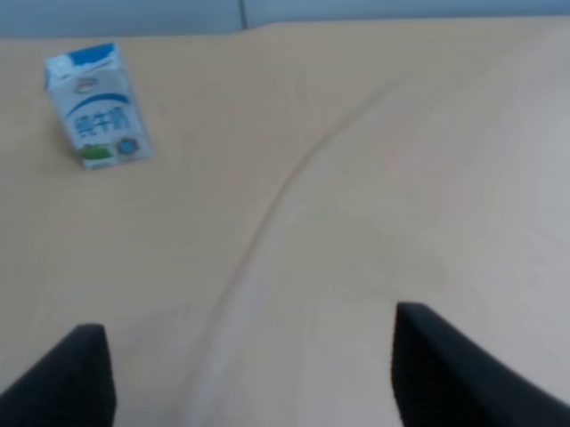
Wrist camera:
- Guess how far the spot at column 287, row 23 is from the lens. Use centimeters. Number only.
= 65.2
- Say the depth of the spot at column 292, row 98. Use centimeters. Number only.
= 57.4
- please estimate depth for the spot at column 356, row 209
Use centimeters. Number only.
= 48.3
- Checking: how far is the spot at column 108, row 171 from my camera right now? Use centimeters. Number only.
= 53.1
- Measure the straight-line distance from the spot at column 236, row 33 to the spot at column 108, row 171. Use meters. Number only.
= 0.239
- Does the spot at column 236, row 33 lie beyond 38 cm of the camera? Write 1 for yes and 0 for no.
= 1
